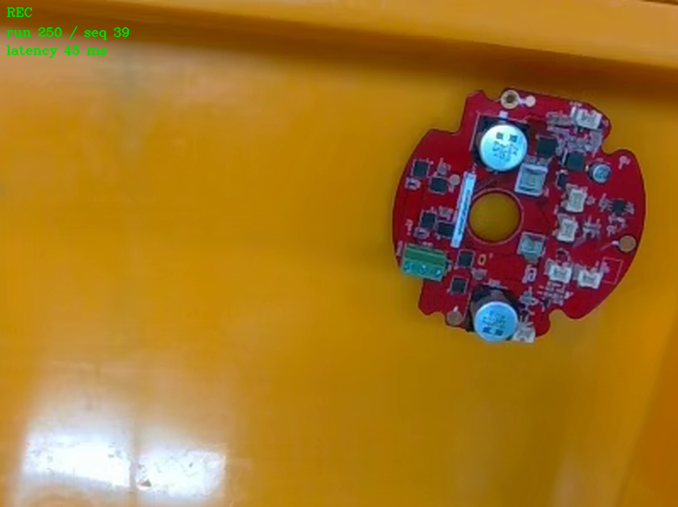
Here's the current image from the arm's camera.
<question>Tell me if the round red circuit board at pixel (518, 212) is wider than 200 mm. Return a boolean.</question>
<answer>false</answer>
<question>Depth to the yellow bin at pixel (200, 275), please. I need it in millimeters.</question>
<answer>256</answer>
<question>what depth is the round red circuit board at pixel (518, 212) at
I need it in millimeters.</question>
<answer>246</answer>
